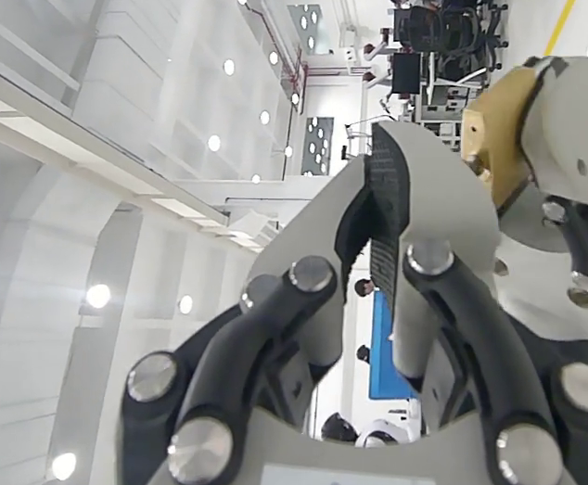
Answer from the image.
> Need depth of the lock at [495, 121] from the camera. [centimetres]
16.2 centimetres
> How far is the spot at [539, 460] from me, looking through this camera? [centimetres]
6.5 centimetres
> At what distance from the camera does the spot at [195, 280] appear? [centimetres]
669.6 centimetres
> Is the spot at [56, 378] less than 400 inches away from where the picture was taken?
yes
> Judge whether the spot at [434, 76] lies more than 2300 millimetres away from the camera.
yes
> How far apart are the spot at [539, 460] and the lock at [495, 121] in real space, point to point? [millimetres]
131 millimetres
